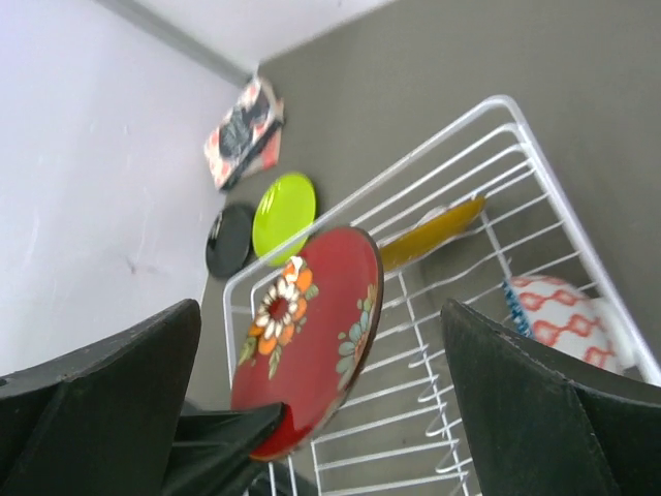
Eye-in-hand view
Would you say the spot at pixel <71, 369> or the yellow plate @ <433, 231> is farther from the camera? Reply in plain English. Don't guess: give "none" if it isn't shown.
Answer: The yellow plate @ <433, 231>, it's more distant.
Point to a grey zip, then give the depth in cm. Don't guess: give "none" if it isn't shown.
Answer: none
